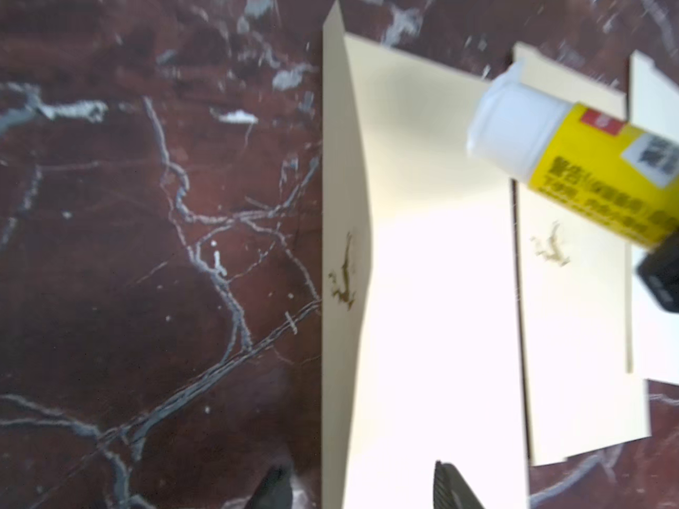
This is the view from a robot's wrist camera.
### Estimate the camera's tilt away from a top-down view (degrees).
23

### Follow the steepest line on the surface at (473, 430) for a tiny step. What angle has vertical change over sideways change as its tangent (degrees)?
1

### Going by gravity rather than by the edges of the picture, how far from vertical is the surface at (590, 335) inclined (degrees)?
90

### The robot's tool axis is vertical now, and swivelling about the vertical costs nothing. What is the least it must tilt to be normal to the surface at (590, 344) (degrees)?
0

